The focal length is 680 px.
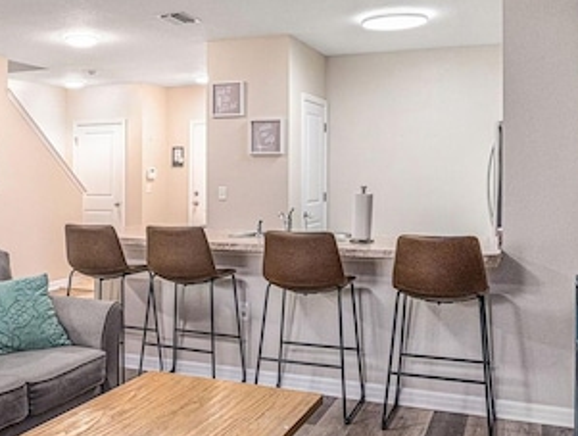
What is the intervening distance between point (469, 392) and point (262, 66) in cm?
315

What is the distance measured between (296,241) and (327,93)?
12.0 ft

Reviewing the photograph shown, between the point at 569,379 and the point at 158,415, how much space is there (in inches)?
92.1

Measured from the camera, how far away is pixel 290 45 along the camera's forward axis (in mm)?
5830

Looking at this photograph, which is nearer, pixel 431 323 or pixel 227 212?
pixel 431 323

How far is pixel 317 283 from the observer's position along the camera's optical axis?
3.73 m

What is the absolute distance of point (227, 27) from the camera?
214 inches

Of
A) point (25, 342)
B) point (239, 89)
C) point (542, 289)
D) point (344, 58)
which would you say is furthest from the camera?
point (344, 58)

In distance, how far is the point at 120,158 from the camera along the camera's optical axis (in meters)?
8.86

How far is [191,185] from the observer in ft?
30.9

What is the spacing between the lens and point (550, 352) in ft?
12.5

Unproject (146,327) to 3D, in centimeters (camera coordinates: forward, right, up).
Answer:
(446, -95, -73)

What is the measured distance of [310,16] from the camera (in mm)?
5146

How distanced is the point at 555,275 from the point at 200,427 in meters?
2.20

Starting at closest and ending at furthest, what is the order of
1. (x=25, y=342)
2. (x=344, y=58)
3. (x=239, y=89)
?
(x=25, y=342) → (x=239, y=89) → (x=344, y=58)

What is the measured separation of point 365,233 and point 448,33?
2.74 m

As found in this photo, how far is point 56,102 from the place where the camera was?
353 inches

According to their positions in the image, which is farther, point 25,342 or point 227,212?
point 227,212

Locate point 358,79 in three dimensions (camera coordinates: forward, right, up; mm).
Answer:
(7016, 670, 1410)

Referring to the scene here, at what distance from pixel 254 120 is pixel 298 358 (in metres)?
2.34

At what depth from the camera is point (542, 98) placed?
11.9 feet

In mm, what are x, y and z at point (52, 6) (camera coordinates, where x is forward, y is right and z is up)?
(4546, -1675, 1506)
